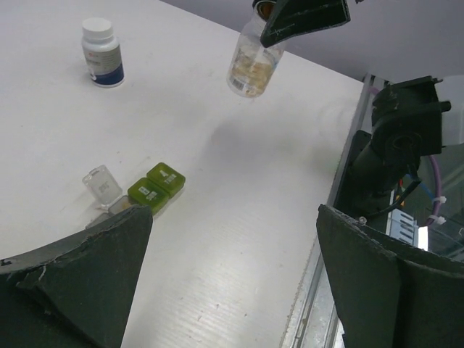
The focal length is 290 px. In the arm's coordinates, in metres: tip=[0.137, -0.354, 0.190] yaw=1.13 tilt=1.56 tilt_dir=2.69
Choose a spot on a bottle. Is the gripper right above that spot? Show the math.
Bottle: at (100, 45)
Spot straight below the gripper: (203, 302)
Offset right in the image ~ -0.172 m
Offset up in the image ~ 0.306 m
Image right, in the arm's axes = (cos(yaw), sin(yaw)) = (cos(1.13), sin(1.13)) = (0.427, 0.904)
Image up, in the arm's axes = (-sin(yaw), cos(yaw)) = (-0.904, 0.427)
Move = offset right * image right + offset up * image up = -0.172 * (0.427, 0.904) + 0.306 * (-0.904, 0.427) = (-0.350, -0.025) m
Goal = tip + move = (0.137, -0.354) + (-0.350, -0.025) = (-0.213, -0.379) m
Length of the move = sqrt((-0.350)**2 + (-0.025)**2) = 0.351 m
Lined up (within 0.02 m)? 0.351 >= 0.02, so no
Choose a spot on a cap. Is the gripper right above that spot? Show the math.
Cap: at (96, 28)
Spot straight below the gripper: (203, 302)
Offset right in the image ~ -0.176 m
Offset up in the image ~ 0.313 m
Image right, in the arm's axes = (cos(yaw), sin(yaw)) = (cos(1.13), sin(1.13)) = (0.427, 0.904)
Image up, in the arm's axes = (-sin(yaw), cos(yaw)) = (-0.904, 0.427)
Move = offset right * image right + offset up * image up = -0.176 * (0.427, 0.904) + 0.313 * (-0.904, 0.427) = (-0.358, -0.025) m
Goal = tip + move = (0.137, -0.354) + (-0.358, -0.025) = (-0.221, -0.379) m
Length of the move = sqrt((-0.358)**2 + (-0.025)**2) = 0.359 m
Lined up (within 0.02 m)? 0.359 >= 0.02, so no
